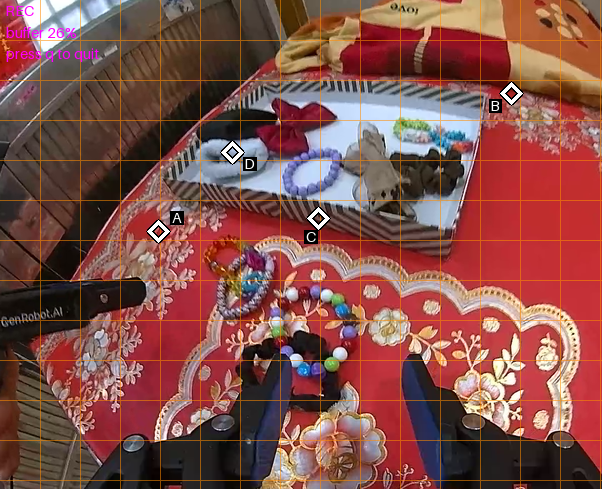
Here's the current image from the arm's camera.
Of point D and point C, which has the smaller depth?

Point C.

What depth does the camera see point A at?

35.3 centimetres.

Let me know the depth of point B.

34.3 centimetres.

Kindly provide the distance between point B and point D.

40.0 centimetres.

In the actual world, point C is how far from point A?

21.1 centimetres.

